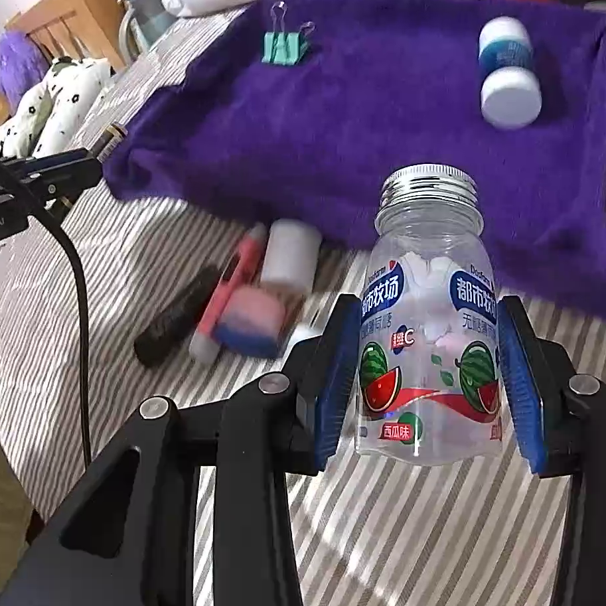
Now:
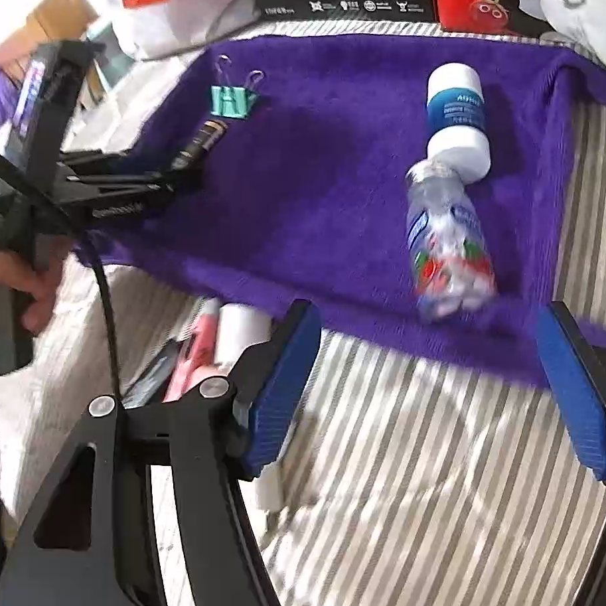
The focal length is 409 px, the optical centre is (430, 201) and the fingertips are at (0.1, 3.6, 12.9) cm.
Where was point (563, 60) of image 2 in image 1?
out of view
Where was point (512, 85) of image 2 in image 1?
[558, 44]
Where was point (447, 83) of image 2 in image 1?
[498, 34]
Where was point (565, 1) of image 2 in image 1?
out of view
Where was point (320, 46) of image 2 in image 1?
[373, 1]
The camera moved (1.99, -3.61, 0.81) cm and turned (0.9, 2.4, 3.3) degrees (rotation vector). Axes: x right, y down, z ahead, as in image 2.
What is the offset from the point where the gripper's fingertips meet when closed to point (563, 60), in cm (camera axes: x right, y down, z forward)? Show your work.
Same point in image 1: out of view, so can't triangulate
Estimated depth ≈ 24.3 cm
Right of the camera ≈ 8.6 cm
Down from the camera ≈ -9.1 cm
Offset = (right, down, depth) - fingertips = (8.6, -9.1, 24.3) - (0.1, 3.6, 12.9) = (8.5, -12.7, 11.4) cm
Would closing now pinch that exact spot? no
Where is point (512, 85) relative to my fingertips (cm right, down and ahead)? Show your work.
Same point in image 1: (558, 44)
Lens distortion: too large to triangulate
Estimated depth ≈ 27.0 cm
Right of the camera ≈ 5.7 cm
Down from the camera ≈ -8.0 cm
Offset = (right, down, depth) - fingertips = (5.7, -8.0, 27.0) - (0.1, 3.6, 12.9) = (5.6, -11.6, 14.1) cm
Would closing now pinch that exact spot? no
